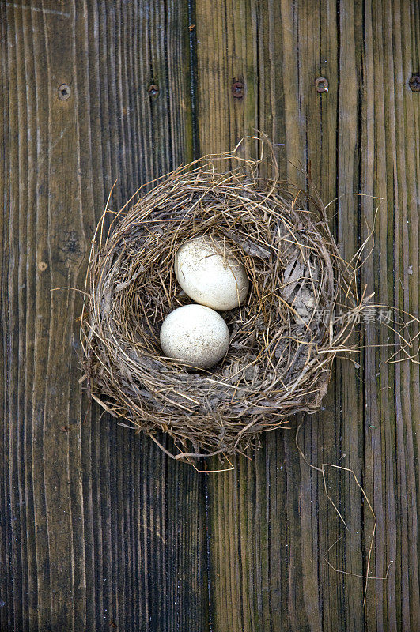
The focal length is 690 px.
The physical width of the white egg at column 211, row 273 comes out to 43 millimetres.
